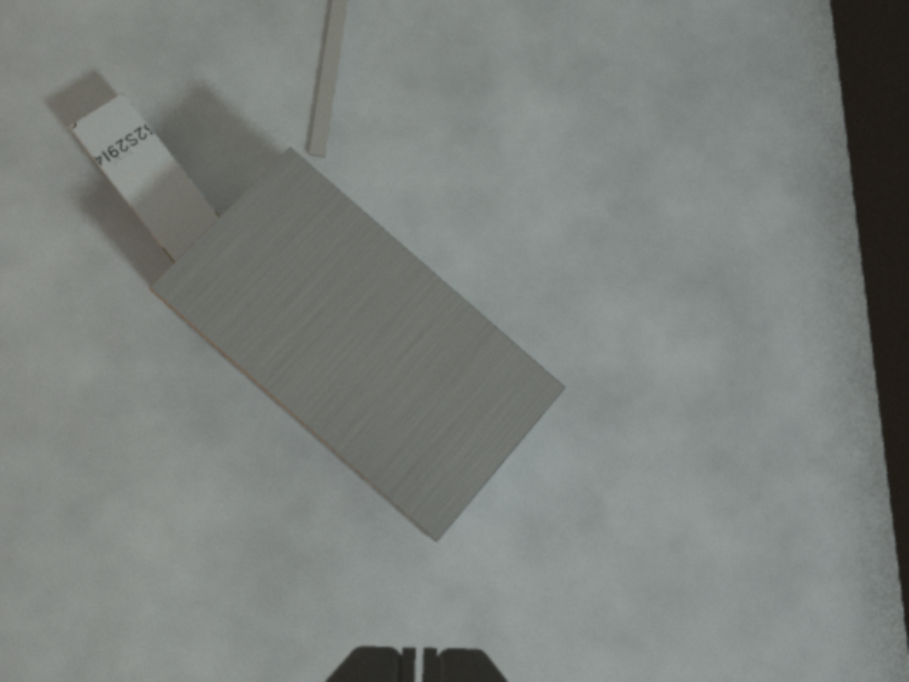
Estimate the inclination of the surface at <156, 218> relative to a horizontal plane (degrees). 0
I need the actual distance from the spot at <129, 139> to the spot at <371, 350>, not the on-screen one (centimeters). 17.2
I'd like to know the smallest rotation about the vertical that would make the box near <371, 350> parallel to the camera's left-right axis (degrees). 41
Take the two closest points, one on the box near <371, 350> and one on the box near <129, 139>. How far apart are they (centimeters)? 0.5
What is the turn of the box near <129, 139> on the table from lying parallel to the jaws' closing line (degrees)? 50
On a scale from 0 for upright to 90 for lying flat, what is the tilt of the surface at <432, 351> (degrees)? 90
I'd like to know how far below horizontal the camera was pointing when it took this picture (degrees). 78
